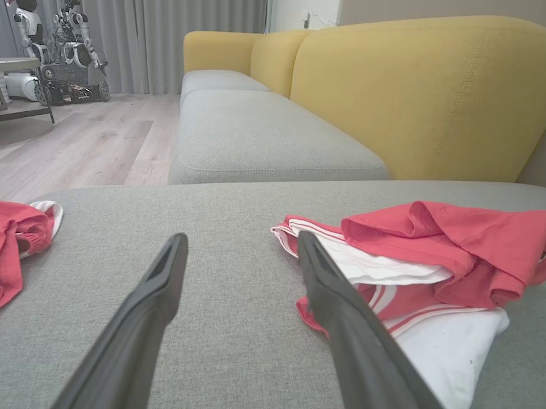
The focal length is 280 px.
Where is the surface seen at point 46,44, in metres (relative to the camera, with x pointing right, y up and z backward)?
(-2.371, 1.710, -2.658)

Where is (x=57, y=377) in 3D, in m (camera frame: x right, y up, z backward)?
(-0.153, -0.124, -0.172)

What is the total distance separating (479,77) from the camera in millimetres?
619

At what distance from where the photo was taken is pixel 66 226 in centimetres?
32.3

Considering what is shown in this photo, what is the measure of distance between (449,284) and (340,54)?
1057 mm

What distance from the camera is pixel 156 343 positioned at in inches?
2.75

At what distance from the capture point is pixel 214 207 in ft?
1.269

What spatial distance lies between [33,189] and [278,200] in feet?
4.127

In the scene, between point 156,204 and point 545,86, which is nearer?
point 156,204

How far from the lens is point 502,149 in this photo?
0.703 m

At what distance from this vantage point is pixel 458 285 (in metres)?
0.248

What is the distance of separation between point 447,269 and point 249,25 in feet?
12.553

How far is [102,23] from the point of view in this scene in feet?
9.609

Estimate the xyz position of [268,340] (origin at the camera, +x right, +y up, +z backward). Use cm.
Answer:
(-0.3, -10.9, -21.9)

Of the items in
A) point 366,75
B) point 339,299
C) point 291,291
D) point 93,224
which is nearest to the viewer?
point 339,299

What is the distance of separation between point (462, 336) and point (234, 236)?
0.230 m

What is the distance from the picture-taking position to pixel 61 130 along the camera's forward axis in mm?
1847

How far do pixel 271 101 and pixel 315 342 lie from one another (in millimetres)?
1194

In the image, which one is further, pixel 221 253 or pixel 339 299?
pixel 221 253

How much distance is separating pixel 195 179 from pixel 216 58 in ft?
8.031

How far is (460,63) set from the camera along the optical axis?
633 millimetres

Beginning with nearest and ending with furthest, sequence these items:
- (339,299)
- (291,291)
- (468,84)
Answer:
(339,299) < (291,291) < (468,84)

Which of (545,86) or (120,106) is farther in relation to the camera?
(120,106)
